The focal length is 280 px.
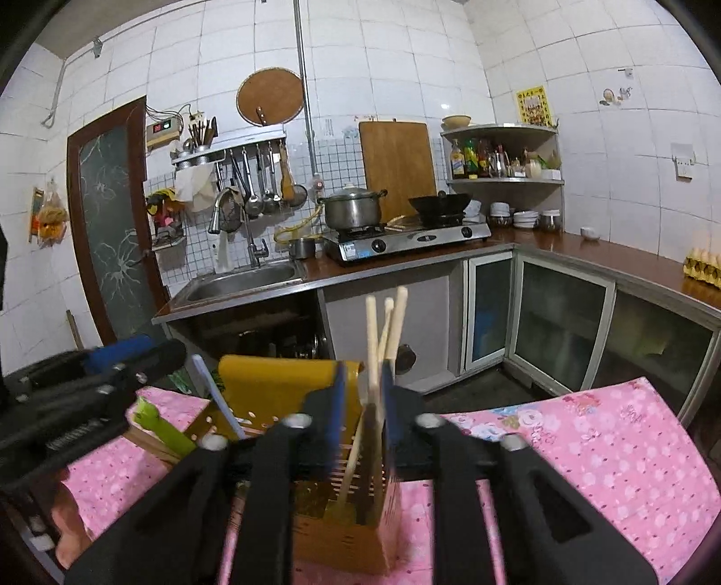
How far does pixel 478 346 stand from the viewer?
126.1 centimetres

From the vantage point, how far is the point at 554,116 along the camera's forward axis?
1076mm

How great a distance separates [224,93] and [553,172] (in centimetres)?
185.6

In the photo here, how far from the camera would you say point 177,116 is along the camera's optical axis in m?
0.968

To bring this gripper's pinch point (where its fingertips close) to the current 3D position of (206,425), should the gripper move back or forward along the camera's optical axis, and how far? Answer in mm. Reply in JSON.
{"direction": "forward", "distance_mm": 43}

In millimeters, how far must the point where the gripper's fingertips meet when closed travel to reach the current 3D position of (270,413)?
96

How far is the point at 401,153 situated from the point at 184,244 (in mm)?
1277

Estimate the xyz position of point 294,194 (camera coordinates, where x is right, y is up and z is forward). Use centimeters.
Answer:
(-32.2, 49.6, 126.4)

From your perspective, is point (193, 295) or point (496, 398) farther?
point (496, 398)

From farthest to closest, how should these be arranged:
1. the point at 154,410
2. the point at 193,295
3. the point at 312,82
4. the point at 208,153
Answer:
the point at 312,82 > the point at 208,153 > the point at 193,295 > the point at 154,410

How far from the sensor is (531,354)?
1.172 meters

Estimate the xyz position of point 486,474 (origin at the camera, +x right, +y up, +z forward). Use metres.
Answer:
(0.036, -0.052, 0.062)

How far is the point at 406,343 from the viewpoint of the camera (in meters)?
1.182

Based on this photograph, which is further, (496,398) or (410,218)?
(410,218)

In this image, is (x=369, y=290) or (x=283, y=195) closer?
(x=369, y=290)

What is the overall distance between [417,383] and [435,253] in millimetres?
626

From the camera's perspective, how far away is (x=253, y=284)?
1008 mm

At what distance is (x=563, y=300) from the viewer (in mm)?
935

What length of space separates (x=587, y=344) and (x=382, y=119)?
151.8 centimetres

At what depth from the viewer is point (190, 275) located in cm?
127.7

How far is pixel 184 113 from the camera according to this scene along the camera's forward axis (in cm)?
98.7

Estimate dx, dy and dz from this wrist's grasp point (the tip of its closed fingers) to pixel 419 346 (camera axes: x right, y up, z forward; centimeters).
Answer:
(26.0, -18.9, 108.4)

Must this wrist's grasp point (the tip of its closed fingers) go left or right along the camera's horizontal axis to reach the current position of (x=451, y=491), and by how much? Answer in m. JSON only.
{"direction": "right", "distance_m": 0.020}

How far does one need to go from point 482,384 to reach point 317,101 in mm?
1745

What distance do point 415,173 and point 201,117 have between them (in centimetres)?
122.7

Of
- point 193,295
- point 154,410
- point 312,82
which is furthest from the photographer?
point 312,82

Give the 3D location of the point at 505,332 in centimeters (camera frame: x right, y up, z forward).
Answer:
(74.8, -18.9, 129.7)
